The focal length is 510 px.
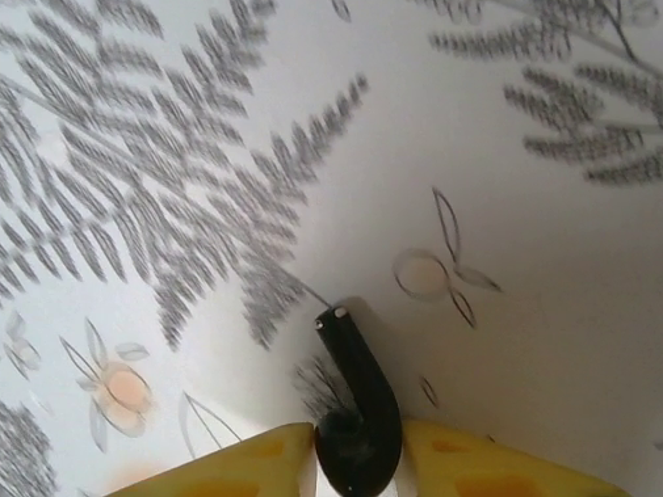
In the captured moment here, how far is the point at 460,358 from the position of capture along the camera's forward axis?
8.4 centimetres

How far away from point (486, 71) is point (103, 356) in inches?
3.54

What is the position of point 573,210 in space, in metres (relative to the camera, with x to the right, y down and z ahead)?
(0.034, -0.005, 0.071)

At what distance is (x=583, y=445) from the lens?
0.271 feet

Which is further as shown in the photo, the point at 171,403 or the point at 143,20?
the point at 171,403

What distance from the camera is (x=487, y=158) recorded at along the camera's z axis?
0.072 meters

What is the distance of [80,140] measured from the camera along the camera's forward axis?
3.54 inches

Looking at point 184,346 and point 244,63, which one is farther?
point 184,346

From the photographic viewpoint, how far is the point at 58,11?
0.083 m

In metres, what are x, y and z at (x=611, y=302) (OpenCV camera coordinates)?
(0.041, 0.008, 0.074)

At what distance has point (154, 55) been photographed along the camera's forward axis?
3.19 inches

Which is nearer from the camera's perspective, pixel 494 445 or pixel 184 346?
pixel 494 445

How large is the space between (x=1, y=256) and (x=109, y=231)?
0.028 metres

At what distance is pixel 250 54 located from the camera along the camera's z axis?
0.251 ft

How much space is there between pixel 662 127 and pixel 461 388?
4.9cm

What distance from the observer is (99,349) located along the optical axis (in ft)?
0.346

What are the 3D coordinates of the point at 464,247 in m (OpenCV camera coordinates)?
(0.020, 0.000, 0.077)

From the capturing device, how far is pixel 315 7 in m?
0.072

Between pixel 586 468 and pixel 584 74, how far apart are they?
64 millimetres

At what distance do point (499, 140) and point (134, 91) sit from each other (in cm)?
5.8

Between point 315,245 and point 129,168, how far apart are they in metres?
0.035
